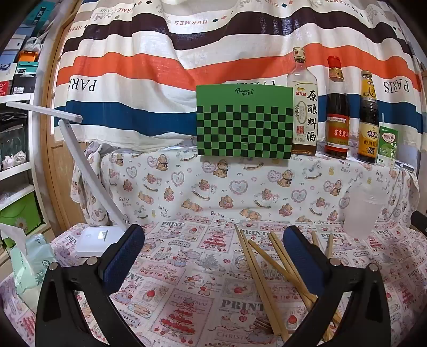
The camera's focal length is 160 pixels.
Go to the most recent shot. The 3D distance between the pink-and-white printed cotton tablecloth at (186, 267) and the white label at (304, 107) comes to 365 mm.
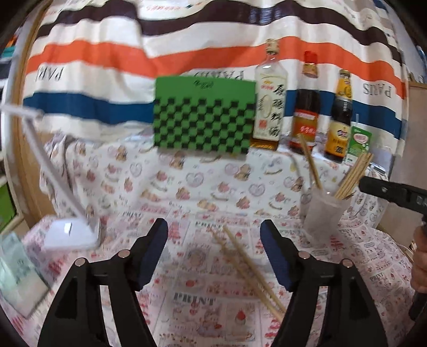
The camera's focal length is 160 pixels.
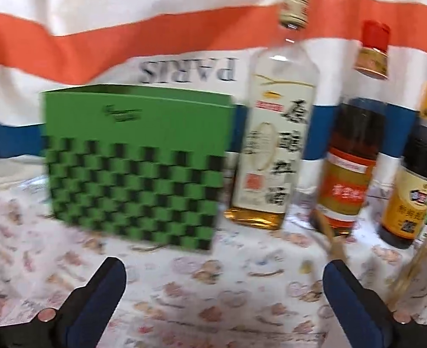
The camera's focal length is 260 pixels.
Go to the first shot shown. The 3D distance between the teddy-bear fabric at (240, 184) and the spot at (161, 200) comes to 184 mm.
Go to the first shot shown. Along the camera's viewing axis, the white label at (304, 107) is 278 mm out.
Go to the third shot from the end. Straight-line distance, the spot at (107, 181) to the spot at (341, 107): 606 mm.
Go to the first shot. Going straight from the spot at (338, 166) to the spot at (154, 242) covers 404 mm.
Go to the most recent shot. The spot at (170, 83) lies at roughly 320 mm from the camera.
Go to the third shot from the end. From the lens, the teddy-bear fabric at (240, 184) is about 322 mm away.
